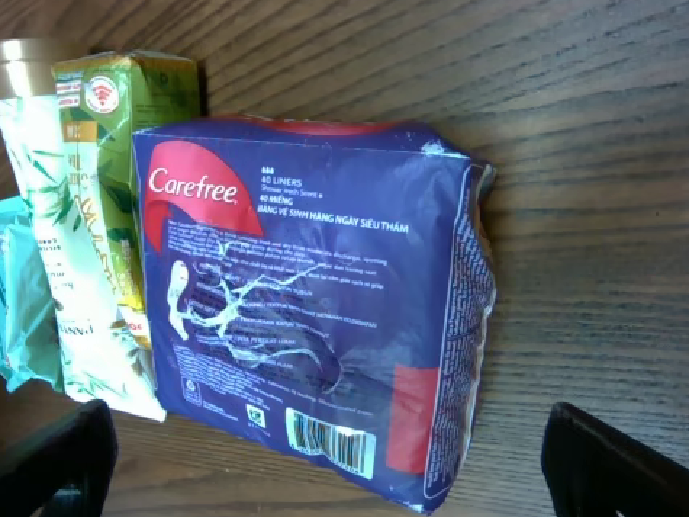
Give me the direct distance from the spot at column 60, row 63 to the spot at column 58, row 176. Report lengths in inches.
Answer: ~2.1 inches
What's the z-distance of the spot at column 518, row 246 from the camera? Report lengths in inches.
Answer: ~6.8 inches
Between the spot at column 550, row 128 and the spot at column 514, row 66, how far is it? Report lengths in inches.
Answer: ~1.0 inches
Please estimate how far the spot at column 518, row 246 lies from the spot at column 135, row 463. Report lengths in inches.
Answer: ~11.2 inches
What's the camera's distance to the spot at column 60, row 63? Report lengths in inches.
Answer: ~7.9 inches
